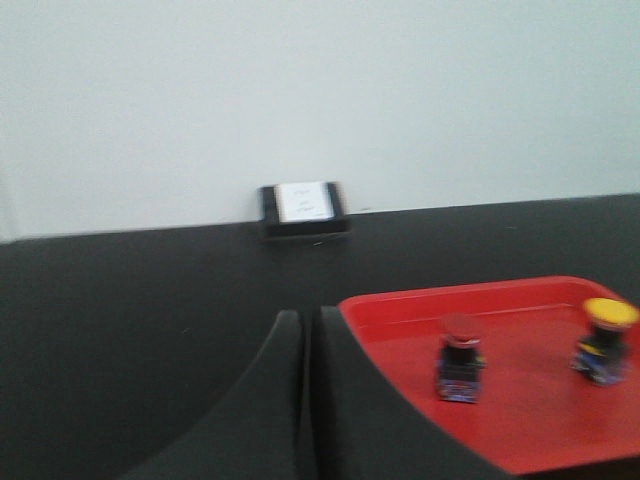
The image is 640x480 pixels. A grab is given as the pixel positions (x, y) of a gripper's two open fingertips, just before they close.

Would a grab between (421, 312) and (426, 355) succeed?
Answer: No

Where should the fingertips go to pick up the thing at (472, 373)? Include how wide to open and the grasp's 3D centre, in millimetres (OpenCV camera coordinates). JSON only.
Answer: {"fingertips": [[423, 335], [499, 370]], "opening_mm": 78, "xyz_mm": [137, 123, 466]}

